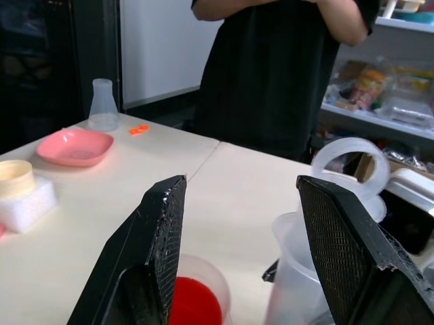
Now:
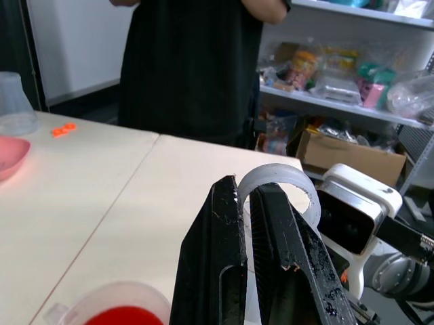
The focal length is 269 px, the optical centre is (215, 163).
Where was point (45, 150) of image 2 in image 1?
[123, 146]
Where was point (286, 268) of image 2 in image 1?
on the gripper
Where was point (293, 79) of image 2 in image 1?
[358, 98]
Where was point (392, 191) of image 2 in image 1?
out of view
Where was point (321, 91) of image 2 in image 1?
[387, 112]
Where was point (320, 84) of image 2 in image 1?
[387, 105]
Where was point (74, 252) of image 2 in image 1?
hidden
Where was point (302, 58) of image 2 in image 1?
[368, 77]
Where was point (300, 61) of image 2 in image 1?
[367, 80]
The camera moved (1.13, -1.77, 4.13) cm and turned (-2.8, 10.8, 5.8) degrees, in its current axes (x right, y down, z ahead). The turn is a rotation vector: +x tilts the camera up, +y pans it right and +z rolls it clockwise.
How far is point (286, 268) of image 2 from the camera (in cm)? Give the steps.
Match in image 1: it moves with the camera, so can't triangulate
Depth ≈ 5.9 cm
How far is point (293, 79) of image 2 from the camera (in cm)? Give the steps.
Match in image 1: (358, 98)
Lens distortion: small
Without the rotation = (358, 98) rotated by (2.8, -10.8, -5.8) degrees = (292, 78)
Parallax in x = 292 − 293 = -1 px, too small to triangulate
Depth ≈ 162.5 cm
